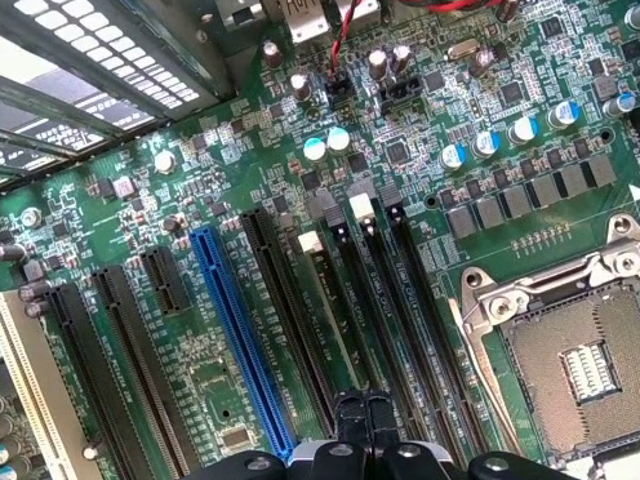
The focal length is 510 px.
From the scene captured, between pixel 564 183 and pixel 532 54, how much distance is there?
0.158 ft

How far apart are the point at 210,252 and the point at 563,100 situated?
139mm

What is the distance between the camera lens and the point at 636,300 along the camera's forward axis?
0.181 m

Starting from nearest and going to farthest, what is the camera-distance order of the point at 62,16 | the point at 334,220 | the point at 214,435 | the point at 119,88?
1. the point at 62,16
2. the point at 119,88
3. the point at 334,220
4. the point at 214,435

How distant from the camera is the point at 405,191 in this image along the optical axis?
0.619ft

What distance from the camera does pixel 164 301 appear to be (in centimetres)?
19.0

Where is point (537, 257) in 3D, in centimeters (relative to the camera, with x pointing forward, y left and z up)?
(18.5, -8.0, -0.6)

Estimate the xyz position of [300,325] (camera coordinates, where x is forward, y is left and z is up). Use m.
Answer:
(0.189, 0.007, -0.032)

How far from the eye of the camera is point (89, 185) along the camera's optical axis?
19.8 cm

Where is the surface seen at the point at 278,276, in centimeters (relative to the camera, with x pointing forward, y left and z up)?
(18.9, 1.6, -1.4)

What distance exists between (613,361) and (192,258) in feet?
0.529

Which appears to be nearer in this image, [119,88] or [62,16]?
[62,16]

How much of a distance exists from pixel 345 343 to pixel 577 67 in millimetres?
130

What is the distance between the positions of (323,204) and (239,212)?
0.106 ft

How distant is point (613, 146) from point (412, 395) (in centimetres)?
11.6

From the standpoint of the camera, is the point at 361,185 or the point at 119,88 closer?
the point at 119,88

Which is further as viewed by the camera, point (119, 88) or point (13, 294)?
point (13, 294)

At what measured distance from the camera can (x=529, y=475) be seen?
3.73 inches

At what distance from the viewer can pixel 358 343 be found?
0.189 m

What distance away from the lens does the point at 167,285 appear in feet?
0.624

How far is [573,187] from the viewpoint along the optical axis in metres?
0.179

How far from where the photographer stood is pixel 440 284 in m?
0.188

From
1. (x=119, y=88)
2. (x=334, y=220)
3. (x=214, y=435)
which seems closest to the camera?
(x=119, y=88)
